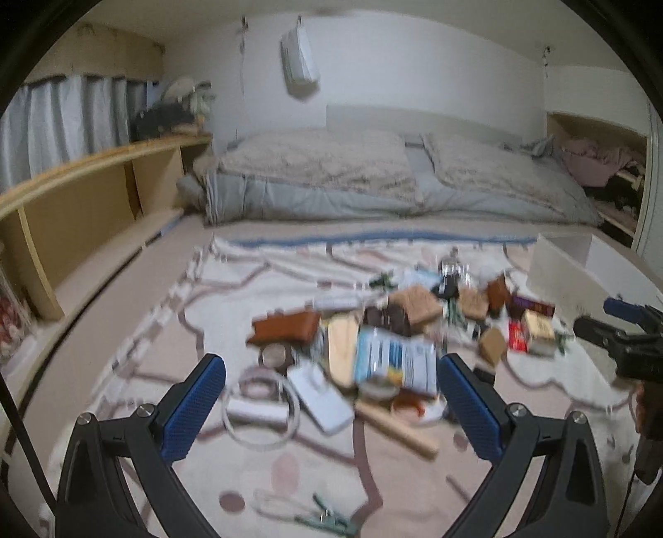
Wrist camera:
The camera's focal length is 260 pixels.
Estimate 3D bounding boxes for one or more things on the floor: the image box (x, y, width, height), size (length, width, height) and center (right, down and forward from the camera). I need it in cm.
wooden block: [355, 400, 84, 59]; [9.5, 1.6, 1.5]; [6.2, 15.2, 20.2] cm

